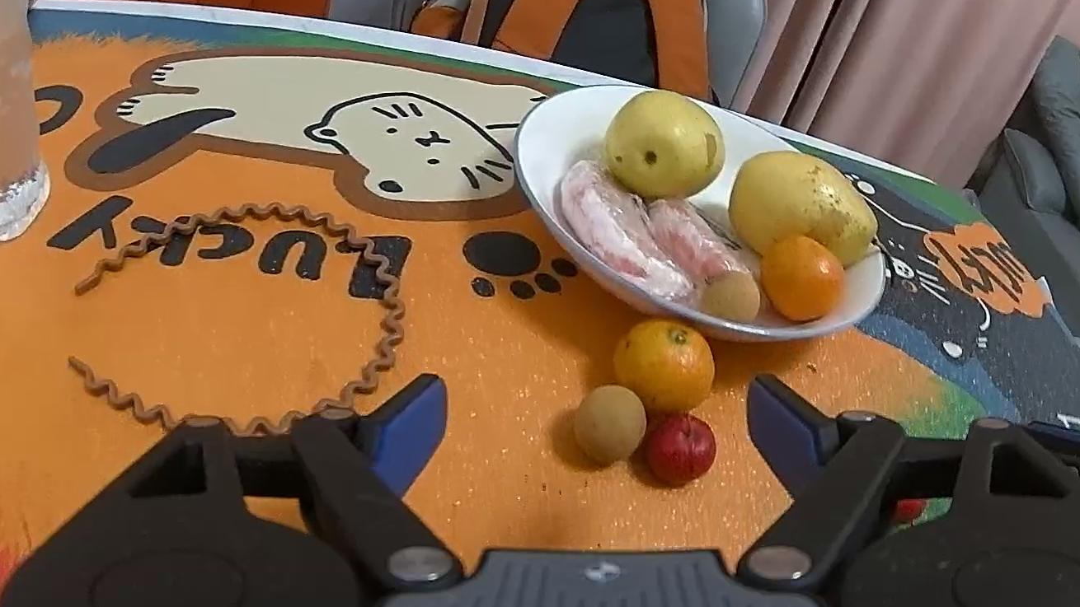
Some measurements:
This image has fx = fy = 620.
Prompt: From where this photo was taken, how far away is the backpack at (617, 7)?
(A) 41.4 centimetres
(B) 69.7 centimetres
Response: (B) 69.7 centimetres

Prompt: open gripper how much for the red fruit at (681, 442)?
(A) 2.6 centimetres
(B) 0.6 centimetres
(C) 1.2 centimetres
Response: (A) 2.6 centimetres

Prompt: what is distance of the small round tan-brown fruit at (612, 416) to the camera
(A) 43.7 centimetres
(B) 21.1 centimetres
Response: (B) 21.1 centimetres

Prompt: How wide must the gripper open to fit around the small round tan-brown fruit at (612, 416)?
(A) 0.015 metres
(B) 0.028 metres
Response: (B) 0.028 metres

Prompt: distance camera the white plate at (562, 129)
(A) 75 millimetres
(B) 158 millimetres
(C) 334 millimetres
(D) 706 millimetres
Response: (C) 334 millimetres

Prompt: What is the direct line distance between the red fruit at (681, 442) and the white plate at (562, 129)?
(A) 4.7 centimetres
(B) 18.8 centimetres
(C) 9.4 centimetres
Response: (B) 18.8 centimetres

